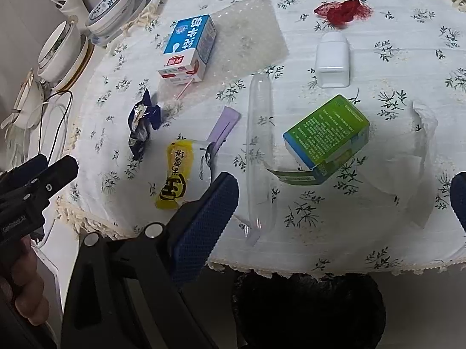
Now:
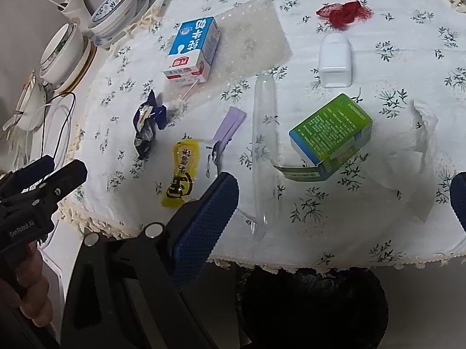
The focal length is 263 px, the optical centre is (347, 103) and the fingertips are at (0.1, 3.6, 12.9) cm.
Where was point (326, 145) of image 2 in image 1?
[321, 148]
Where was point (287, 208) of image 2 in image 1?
[281, 212]
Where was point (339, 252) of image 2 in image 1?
[334, 258]
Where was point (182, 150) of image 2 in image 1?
[175, 151]
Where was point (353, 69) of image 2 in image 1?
[350, 68]
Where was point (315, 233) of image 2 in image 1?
[309, 238]
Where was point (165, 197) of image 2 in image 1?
[159, 198]
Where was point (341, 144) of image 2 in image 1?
[337, 147]
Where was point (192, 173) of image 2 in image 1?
[186, 174]
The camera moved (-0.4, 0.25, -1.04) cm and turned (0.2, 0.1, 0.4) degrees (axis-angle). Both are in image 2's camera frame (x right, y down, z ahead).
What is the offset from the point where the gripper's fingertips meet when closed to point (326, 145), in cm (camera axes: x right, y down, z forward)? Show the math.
Match in image 1: (321, 148)
Lens distortion: small
With the camera's turn undone = (321, 148) rotated by (-0.2, -0.1, -0.4) degrees = (321, 149)
Disparity in x = 321 − 326 = -5 px, too small to triangulate
Estimated depth ≈ 25.5 cm
Right of the camera = (x − centre x) × depth ÷ focal length = (326 − 347) × 25.5 ÷ 263 = -2.0 cm
Down from the camera = (y − centre y) × depth ÷ focal length = (145 − 103) × 25.5 ÷ 263 = 4.1 cm
From the fingertips = (right, down, depth) − fingertips = (-2.0, 4.1, 25.5) − (0.1, 3.6, 12.9) = (-2.1, 0.5, 12.6) cm
Between the fingers? no
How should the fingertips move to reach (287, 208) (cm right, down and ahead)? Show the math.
Match in image 1: (281, 212)
Lens distortion: too large to triangulate
Estimated depth ≈ 26.7 cm
Right of the camera ≈ -6.6 cm
Down from the camera ≈ 11.5 cm
From the fingertips = (right, down, depth) − fingertips = (-6.6, 11.5, 26.7) − (0.1, 3.6, 12.9) = (-6.7, 7.9, 13.8) cm
Between the fingers? no
